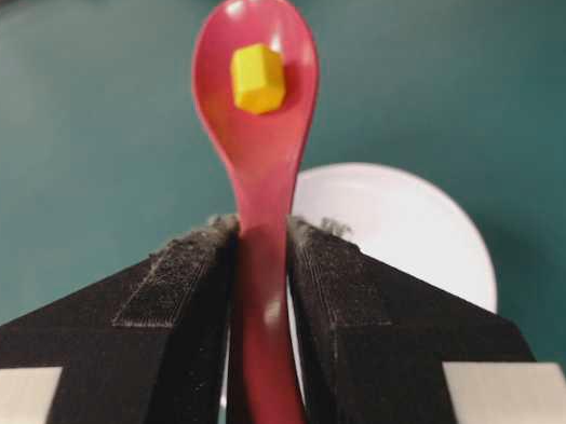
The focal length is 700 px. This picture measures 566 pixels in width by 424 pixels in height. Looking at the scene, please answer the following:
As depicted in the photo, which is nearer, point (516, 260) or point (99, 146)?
point (516, 260)

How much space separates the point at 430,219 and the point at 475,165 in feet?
0.255

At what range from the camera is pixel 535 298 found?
38.3 centimetres

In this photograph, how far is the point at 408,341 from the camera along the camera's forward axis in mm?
86

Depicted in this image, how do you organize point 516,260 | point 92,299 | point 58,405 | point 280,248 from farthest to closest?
1. point 516,260
2. point 280,248
3. point 92,299
4. point 58,405

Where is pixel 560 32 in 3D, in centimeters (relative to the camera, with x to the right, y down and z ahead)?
(18.2, -11.8, 46.3)

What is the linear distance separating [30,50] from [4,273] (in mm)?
227

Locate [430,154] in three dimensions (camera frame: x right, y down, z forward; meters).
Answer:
(0.094, -0.036, 0.447)

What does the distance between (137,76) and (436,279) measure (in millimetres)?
311

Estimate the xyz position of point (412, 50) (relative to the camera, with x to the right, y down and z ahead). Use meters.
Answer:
(0.091, -0.114, 0.494)

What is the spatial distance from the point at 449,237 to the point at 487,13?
20.4cm

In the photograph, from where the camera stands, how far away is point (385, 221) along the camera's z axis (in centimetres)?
40.1

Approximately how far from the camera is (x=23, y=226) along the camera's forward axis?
52.4 centimetres

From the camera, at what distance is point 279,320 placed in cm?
15.3

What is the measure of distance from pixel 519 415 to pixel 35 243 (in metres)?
0.484

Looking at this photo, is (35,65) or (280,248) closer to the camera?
(280,248)

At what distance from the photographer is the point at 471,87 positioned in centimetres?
46.3

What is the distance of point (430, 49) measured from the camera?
48.9 cm

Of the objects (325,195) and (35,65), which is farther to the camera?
(35,65)

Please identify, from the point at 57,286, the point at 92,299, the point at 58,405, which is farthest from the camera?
the point at 57,286

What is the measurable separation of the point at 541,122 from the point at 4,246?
0.384 m

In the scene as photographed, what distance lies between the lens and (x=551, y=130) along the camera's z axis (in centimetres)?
43.0

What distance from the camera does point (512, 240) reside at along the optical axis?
40.3 centimetres
